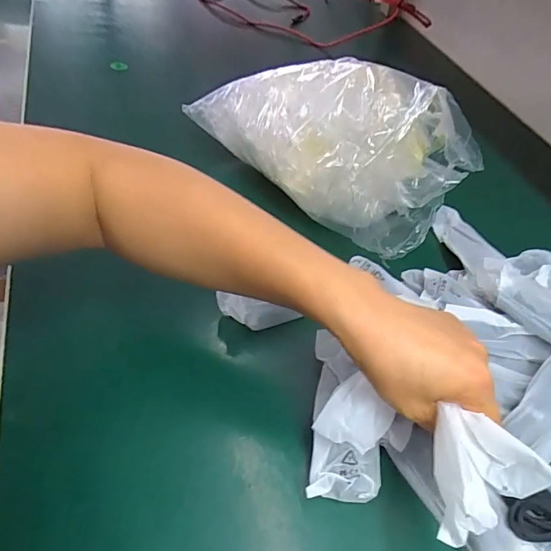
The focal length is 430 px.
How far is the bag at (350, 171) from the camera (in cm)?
47.3
